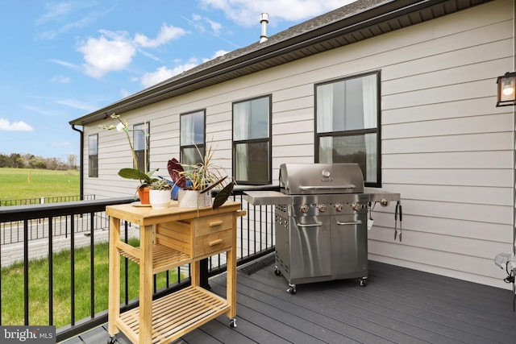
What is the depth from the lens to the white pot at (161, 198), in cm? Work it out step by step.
Opposite edges: (149, 199), (171, 199)
Real size parallel to the image plane ≈ 13.4 cm
Size in the image = 171 − 149 = 22 px
Focal length ≈ 270 px
Distance = focal length × real size / size in the image = 270 × 13.4 / 22 = 164.5 cm
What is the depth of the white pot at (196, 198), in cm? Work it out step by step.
Opposite edges: (177, 199), (211, 199)
Real size parallel to the image plane ≈ 21.5 cm
Size in the image = 211 − 177 = 34 px
Distance = focal length × real size / size in the image = 270 × 21.5 / 34 = 170.7 cm
